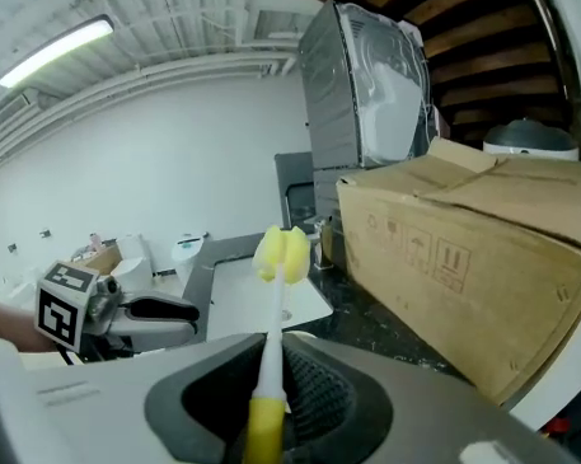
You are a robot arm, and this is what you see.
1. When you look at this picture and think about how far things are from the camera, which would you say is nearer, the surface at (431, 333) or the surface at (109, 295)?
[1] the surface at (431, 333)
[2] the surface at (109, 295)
2
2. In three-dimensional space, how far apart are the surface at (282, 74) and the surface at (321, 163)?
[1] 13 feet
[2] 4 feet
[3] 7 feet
3
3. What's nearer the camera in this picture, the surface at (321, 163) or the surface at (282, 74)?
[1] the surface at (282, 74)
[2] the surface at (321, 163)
2
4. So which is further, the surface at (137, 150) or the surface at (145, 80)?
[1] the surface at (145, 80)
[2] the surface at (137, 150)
2
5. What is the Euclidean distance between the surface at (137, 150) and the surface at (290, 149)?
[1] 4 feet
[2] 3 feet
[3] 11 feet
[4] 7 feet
4
